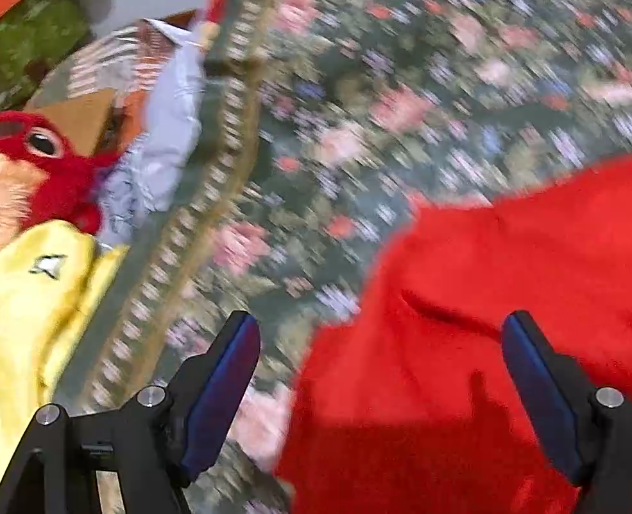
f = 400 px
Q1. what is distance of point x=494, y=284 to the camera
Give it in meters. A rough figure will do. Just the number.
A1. 0.21

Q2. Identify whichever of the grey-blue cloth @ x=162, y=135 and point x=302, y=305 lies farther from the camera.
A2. grey-blue cloth @ x=162, y=135

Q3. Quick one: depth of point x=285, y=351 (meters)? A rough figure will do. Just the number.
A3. 0.26

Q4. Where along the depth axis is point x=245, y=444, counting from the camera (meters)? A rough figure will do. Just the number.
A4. 0.21

